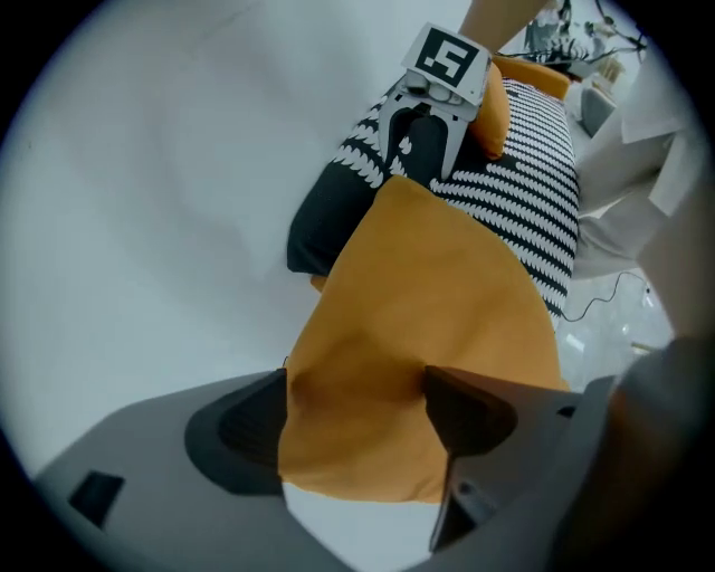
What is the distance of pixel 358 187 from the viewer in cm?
30.0

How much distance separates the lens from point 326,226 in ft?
0.981

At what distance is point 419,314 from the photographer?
117mm

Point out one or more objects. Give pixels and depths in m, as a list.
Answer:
- orange cushion [435,323]: 0.115 m

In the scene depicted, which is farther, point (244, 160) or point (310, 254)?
point (310, 254)

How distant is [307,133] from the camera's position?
218mm

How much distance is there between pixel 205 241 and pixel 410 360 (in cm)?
27.8

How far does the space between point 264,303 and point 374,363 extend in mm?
279

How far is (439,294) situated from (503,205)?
0.542m

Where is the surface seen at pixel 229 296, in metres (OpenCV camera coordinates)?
(-0.218, 0.015, 0.243)

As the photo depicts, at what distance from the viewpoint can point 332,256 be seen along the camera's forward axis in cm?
32.6

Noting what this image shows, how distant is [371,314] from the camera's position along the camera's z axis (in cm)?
11.7

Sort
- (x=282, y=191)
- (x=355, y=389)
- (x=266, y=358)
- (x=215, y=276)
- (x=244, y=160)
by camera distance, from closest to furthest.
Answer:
1. (x=355, y=389)
2. (x=244, y=160)
3. (x=215, y=276)
4. (x=282, y=191)
5. (x=266, y=358)

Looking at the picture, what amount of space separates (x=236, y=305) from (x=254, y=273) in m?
0.066

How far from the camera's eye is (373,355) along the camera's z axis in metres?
0.110

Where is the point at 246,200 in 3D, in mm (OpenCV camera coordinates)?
(-165, -127, 202)

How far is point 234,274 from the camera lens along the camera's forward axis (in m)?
0.236
